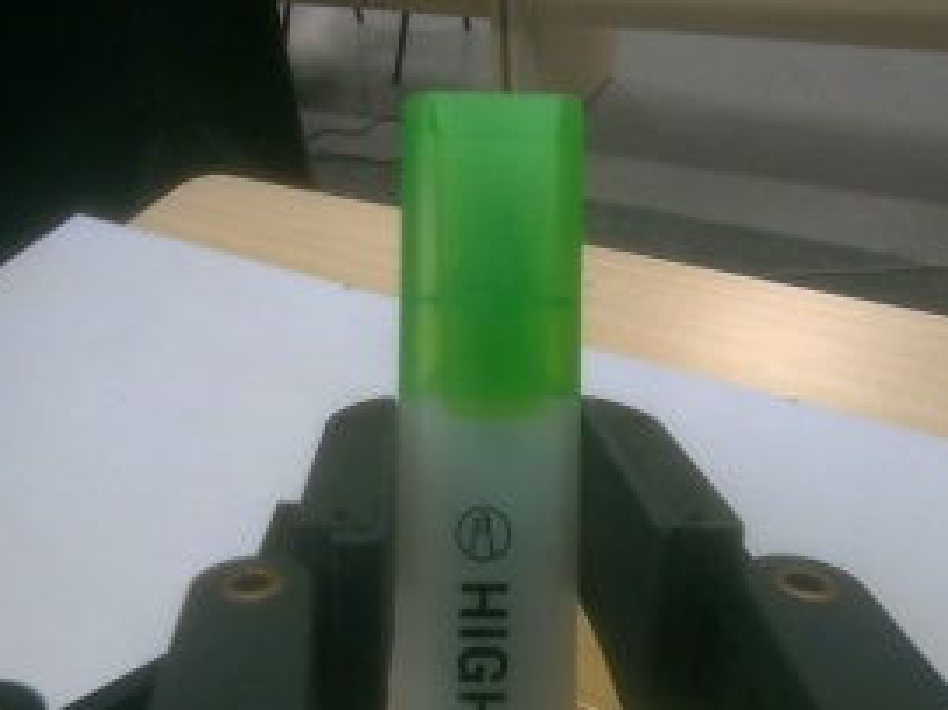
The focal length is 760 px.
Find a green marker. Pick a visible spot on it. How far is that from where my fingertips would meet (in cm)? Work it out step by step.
Where the fingertips would meet: at (479, 453), depth ≈ 11.2 cm
Green marker: at (494, 145), depth ≈ 8.5 cm
Ahead = object depth - fingertip depth = 8.5 - 11.2 = -2.7 cm
Right of the fingertips ≈ 0.0 cm
Down from the fingertips ≈ -3.6 cm
Distance = √(ahead² + right² + down²) = √((-2.7)² + 0.0² + (-3.6)²) = 4.5 cm
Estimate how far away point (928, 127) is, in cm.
172.1
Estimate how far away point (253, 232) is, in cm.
45.4
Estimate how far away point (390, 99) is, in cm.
216.1
